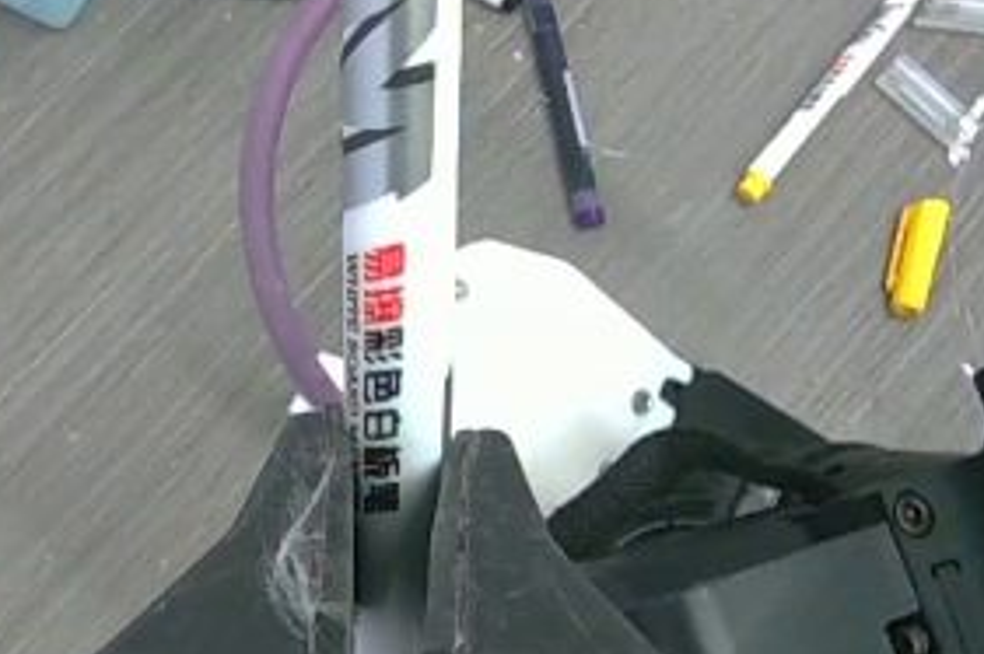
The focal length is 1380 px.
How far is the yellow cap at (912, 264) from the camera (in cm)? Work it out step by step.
Actual span: about 4.3 cm
Edges: (900, 316), (929, 200)
Span in the image = sqrt((929 - 900)^2 + (316 - 200)^2) = 120 px
Distance from the camera = focal length * actual span / span in the image = 1380 * 4.3 / 120 = 49.5 cm
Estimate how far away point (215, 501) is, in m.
0.455
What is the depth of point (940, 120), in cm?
49.5
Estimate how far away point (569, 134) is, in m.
0.488
